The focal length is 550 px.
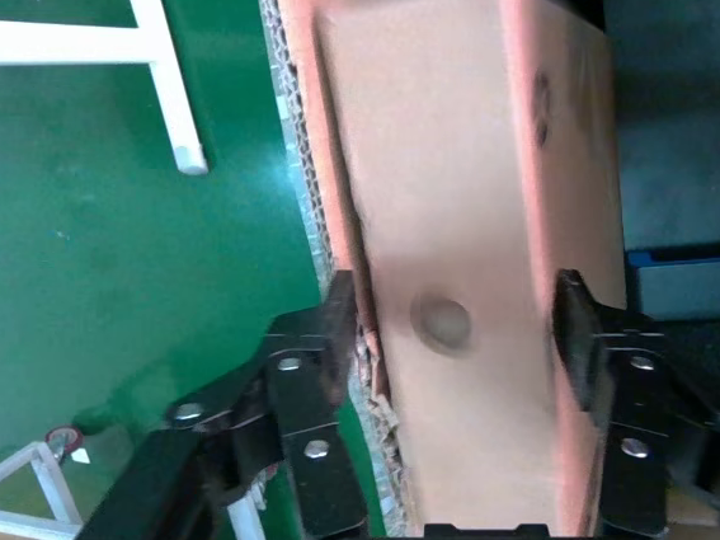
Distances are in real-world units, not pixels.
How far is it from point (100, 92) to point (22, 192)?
412 millimetres

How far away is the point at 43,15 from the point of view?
1.233 metres

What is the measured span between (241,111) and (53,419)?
131.2 centimetres

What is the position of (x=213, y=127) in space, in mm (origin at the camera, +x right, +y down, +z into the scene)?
(-288, -284, 1138)

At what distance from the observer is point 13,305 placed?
5.447 feet

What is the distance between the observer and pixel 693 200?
35.3 cm

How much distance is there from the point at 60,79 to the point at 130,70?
19.6cm

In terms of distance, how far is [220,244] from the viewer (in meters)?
1.252

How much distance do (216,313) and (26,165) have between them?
0.581 meters

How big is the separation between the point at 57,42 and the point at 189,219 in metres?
0.431

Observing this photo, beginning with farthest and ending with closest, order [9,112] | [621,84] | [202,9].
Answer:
[9,112]
[202,9]
[621,84]

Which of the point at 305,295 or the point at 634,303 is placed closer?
the point at 634,303

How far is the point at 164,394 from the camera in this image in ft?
5.102

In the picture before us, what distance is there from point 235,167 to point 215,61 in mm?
202

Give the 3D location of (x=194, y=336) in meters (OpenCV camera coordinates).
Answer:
(-0.404, 0.164, 1.408)

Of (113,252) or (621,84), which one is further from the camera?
(113,252)

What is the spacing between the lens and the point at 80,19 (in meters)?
1.198

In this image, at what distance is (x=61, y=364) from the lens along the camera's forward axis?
1691mm

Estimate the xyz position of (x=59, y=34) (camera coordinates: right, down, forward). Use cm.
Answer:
(-47.3, -37.2, 92.0)

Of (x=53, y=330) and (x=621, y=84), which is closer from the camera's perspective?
(x=621, y=84)

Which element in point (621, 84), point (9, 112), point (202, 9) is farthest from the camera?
point (9, 112)

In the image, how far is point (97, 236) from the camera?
1403 millimetres

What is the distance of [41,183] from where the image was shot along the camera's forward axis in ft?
4.609
